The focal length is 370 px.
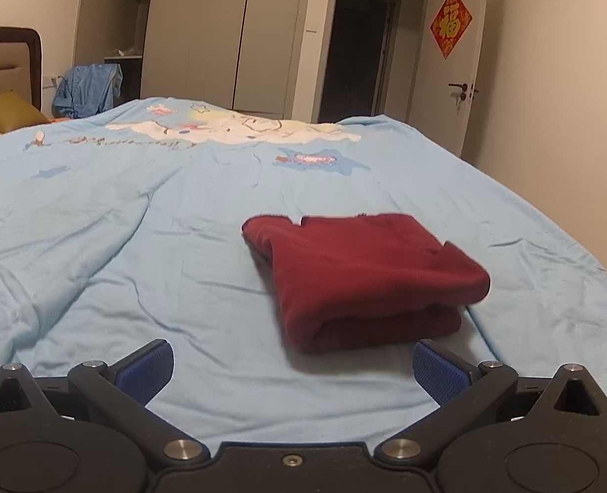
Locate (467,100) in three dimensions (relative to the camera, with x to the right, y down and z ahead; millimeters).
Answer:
(1104, -988, 2196)

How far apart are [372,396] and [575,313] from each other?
37.1 centimetres

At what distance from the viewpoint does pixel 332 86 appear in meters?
4.34

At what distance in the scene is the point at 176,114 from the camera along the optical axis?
150.4 centimetres

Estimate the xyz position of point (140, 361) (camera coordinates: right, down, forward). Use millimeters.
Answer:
(-54, 38, 111)

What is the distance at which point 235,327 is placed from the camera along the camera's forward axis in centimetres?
33.0

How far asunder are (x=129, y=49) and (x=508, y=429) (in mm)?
3872

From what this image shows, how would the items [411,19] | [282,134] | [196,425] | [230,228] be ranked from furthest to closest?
[411,19] > [282,134] > [230,228] > [196,425]

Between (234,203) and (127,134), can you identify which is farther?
(127,134)

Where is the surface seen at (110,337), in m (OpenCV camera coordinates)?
(-0.168, 0.079, 0.287)

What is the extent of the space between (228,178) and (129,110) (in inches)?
40.25

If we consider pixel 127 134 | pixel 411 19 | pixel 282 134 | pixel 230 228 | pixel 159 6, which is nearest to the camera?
pixel 230 228

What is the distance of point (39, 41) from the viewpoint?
1.61m

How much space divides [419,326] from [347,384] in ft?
0.30

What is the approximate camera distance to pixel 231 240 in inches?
19.60

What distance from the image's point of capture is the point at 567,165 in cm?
167.2

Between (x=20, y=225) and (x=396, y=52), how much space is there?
442.4cm

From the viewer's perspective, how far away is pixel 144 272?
15.19 inches

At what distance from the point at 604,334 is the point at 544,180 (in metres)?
1.90

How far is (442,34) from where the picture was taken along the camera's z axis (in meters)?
2.42

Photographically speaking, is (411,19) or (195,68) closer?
(195,68)

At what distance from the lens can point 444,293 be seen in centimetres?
30.0
